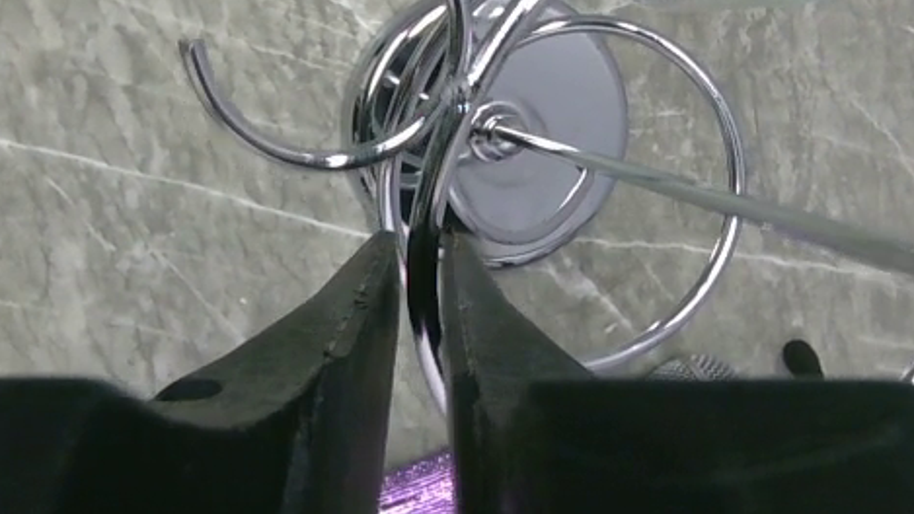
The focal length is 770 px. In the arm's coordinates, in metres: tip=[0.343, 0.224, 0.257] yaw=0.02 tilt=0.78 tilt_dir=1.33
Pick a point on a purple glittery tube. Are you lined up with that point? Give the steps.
Purple glittery tube: pixel (419, 495)
Where the gripper would land, going straight down: (418, 254)
Offset right in the image ≈ 0.046 m
Offset up in the image ≈ -0.185 m
Image right, in the arm's axes = (cos(yaw), sin(yaw)) = (cos(0.02), sin(0.02)) = (1.000, 0.020)
Image up, in the arm's axes = (-sin(yaw), cos(yaw)) = (-0.020, 1.000)
Move = offset right · image right + offset up · image up = 0.046 · (1.000, 0.020) + (-0.185) · (-0.020, 1.000) = (0.050, -0.184) m
New position = tip + move = (0.343, 0.224) + (0.050, -0.184) = (0.393, 0.040) m
Length of the move = √(0.050² + (-0.184)²) = 0.191 m
Lined up (within 0.02 m)? 0.191 ≥ 0.02, so no
